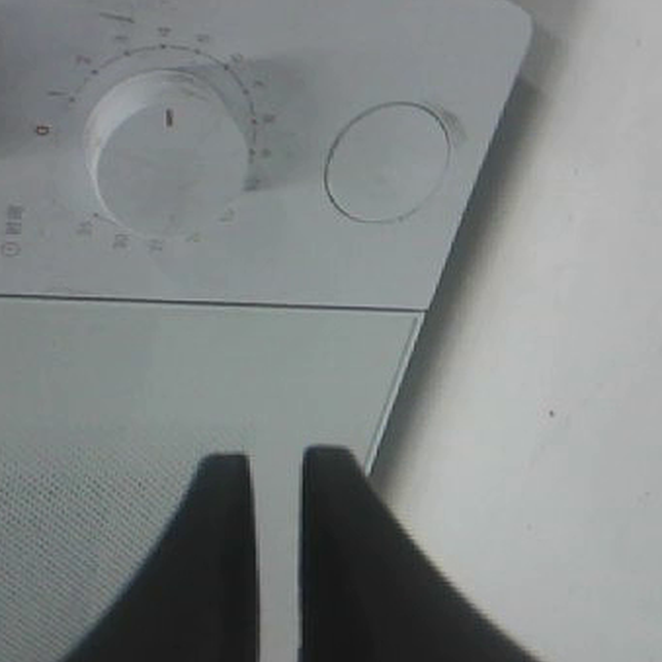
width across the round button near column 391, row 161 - 4 centimetres
